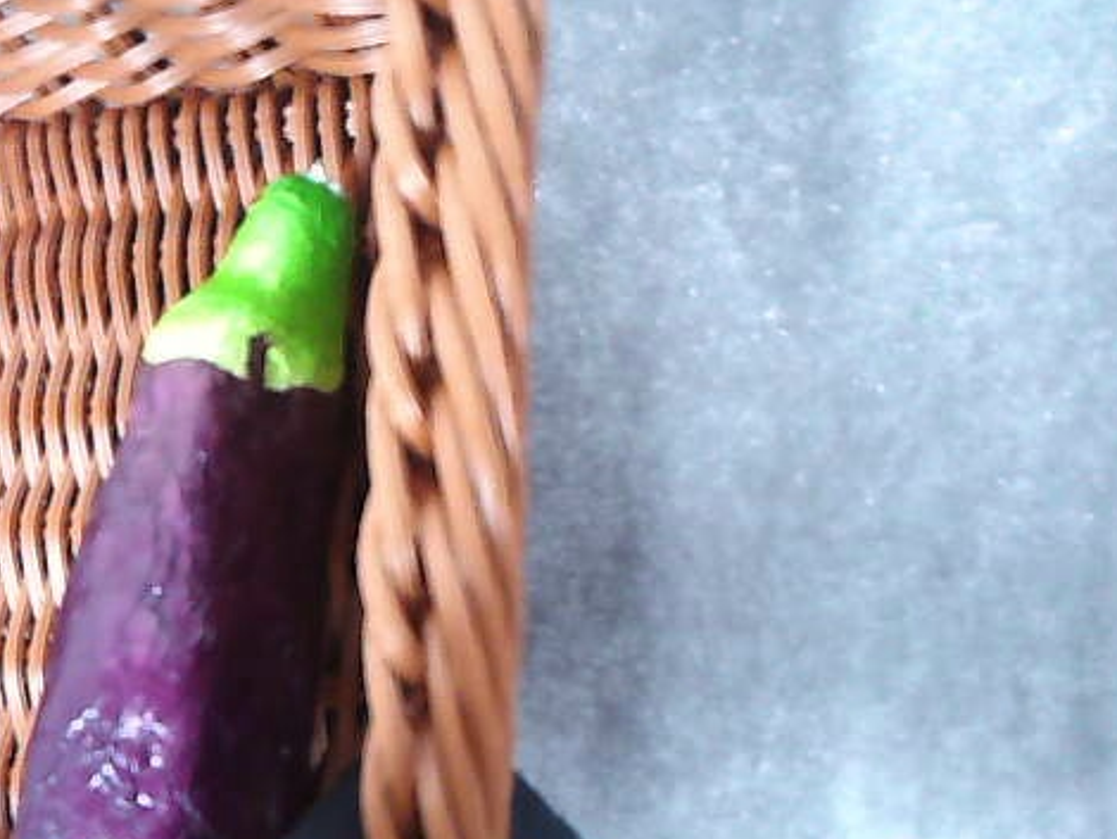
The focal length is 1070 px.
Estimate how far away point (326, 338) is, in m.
0.145
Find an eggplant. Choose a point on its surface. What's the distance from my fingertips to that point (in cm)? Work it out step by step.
Where the fingertips would meet: at (445, 766), depth ≈ 13.4 cm
Eggplant: at (172, 735), depth ≈ 12.8 cm
Forward = object depth - fingertip depth = 12.8 - 13.4 = -0.6 cm
Right of the fingertips ≈ -3.3 cm
Down from the fingertips ≈ -0.5 cm
Total distance = √(forward² + right² + down²) = √((-0.6)² + (-3.3)² + (-0.5)²) = 3.4 cm
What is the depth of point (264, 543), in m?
0.135
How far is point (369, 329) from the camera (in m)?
0.097
